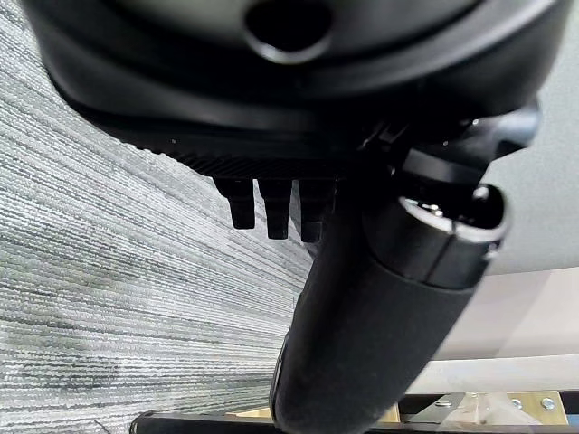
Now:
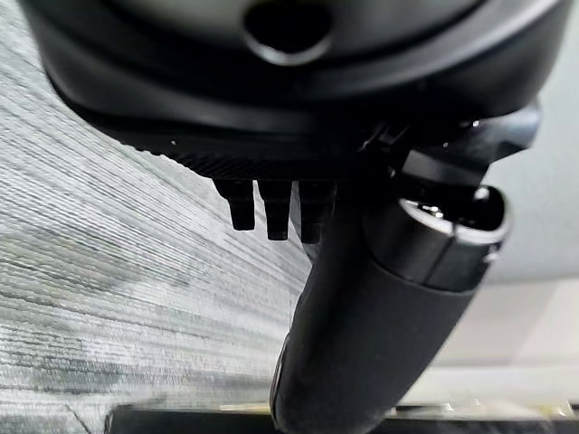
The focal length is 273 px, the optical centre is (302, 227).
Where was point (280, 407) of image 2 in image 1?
on the gripper
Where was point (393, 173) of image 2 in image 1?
on the gripper
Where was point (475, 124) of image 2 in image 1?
on the gripper
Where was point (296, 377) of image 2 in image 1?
on the gripper
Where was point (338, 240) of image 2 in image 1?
on the gripper
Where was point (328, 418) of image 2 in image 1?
on the gripper
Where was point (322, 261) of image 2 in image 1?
on the gripper
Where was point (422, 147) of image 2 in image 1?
on the gripper
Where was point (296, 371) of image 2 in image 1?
on the gripper
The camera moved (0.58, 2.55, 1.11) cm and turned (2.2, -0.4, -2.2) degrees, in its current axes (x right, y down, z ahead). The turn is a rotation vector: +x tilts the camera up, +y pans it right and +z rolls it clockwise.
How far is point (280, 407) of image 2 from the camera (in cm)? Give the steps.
Same point in image 1: it moves with the camera, so can't triangulate
Depth by eye ≈ 11.4 cm
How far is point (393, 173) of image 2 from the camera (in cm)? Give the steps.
Same point in image 1: it moves with the camera, so can't triangulate
Depth by eye ≈ 6.4 cm
